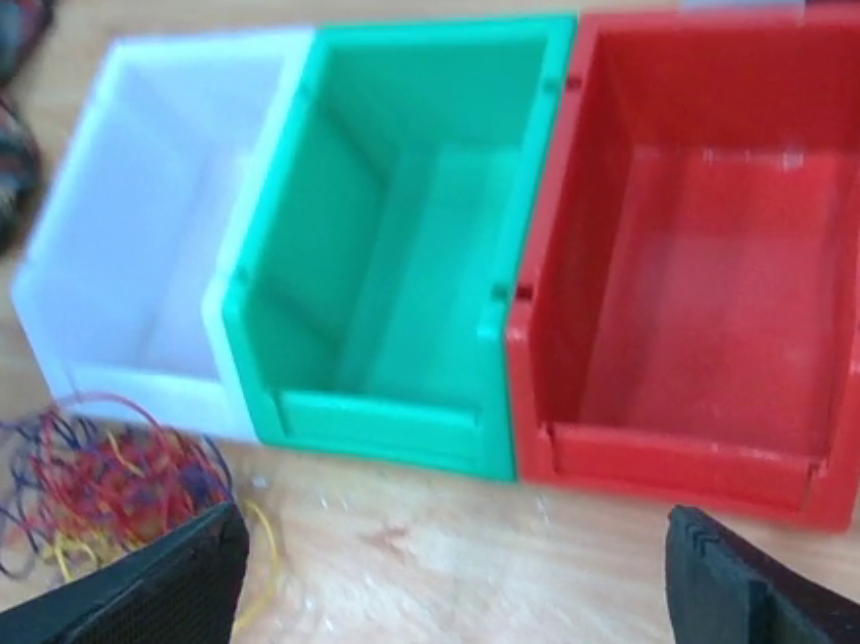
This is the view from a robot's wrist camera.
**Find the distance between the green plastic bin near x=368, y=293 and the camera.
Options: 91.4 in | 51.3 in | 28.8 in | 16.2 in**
16.2 in

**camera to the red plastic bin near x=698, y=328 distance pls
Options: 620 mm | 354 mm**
354 mm

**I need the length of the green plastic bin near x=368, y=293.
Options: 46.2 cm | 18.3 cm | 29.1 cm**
18.3 cm

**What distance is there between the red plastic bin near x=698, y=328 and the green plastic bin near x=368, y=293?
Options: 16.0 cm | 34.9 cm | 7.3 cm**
16.0 cm

